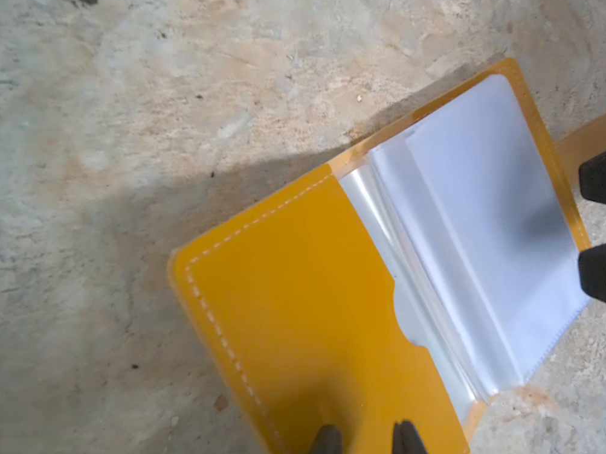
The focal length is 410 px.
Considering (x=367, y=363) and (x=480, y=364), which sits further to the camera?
(x=480, y=364)

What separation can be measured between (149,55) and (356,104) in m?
0.064

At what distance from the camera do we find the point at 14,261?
108mm

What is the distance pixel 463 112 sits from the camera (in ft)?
0.452

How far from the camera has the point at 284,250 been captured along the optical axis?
103 mm

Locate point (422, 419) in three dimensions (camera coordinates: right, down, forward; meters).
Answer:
(0.037, 0.055, 0.122)

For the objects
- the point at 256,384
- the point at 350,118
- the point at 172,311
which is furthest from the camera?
the point at 350,118

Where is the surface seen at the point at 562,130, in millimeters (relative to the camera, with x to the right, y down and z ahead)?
(123, -42, 174)

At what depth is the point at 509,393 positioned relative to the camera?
0.155m

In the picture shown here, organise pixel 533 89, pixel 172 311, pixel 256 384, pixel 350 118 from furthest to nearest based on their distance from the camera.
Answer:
pixel 533 89
pixel 350 118
pixel 172 311
pixel 256 384

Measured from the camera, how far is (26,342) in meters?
0.108

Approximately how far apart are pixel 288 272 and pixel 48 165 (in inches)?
2.55

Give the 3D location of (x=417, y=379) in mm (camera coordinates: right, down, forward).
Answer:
(36, 44, 123)

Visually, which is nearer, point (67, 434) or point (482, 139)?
point (67, 434)

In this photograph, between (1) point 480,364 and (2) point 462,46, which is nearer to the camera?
(1) point 480,364

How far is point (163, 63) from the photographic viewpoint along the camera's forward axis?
0.121 m

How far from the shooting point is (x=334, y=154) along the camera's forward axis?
0.136m

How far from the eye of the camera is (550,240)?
14.8 centimetres

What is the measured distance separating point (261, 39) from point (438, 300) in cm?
9.8

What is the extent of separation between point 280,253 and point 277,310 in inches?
0.50

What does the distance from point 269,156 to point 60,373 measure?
0.074 m

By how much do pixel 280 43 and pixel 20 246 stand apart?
8.7 centimetres

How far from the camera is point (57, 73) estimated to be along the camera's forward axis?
0.370 ft
